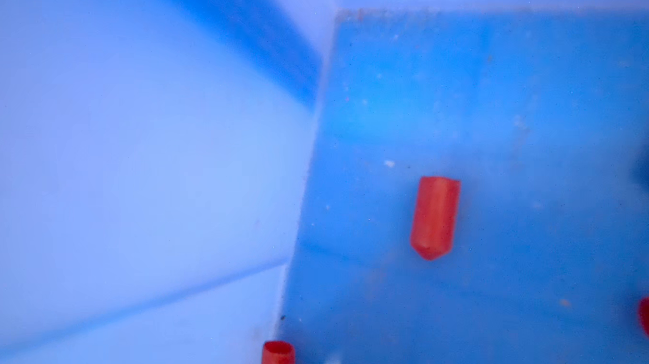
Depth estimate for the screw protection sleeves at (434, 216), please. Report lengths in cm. Approximately 8.5 cm
